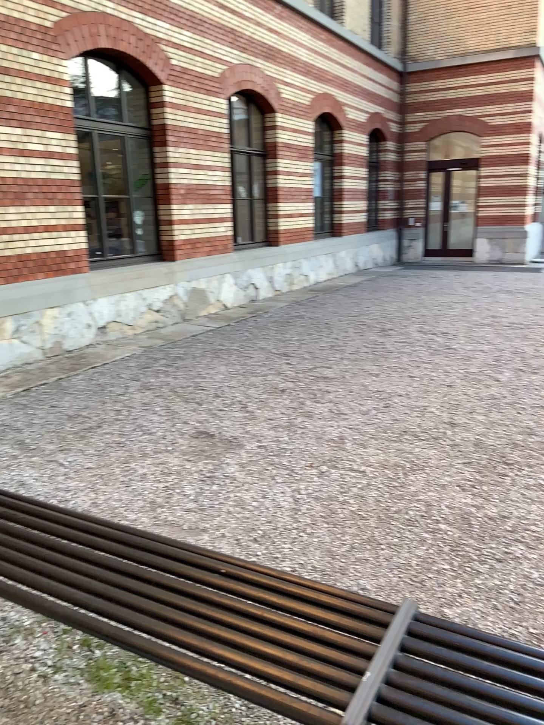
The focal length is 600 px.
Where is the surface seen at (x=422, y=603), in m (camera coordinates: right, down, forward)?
(0.64, 1.05, 2.54)

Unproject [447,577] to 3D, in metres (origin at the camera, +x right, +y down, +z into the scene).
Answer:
(0.80, 1.00, 2.70)

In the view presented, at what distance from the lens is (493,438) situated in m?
4.22

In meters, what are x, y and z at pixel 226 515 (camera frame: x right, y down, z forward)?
(-0.24, 0.89, 3.33)

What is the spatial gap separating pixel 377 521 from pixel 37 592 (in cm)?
185

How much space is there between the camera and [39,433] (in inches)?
179

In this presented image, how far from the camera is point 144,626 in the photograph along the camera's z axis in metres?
1.70

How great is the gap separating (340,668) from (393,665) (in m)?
0.14

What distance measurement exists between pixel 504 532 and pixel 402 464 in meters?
0.93

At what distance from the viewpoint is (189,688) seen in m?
2.10

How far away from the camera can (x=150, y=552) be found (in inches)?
83.3

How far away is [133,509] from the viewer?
3.40m

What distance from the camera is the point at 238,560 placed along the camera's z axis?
204cm

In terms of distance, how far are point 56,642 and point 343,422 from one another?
277 cm

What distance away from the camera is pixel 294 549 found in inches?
117

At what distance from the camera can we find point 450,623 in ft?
5.61

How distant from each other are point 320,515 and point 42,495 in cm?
164
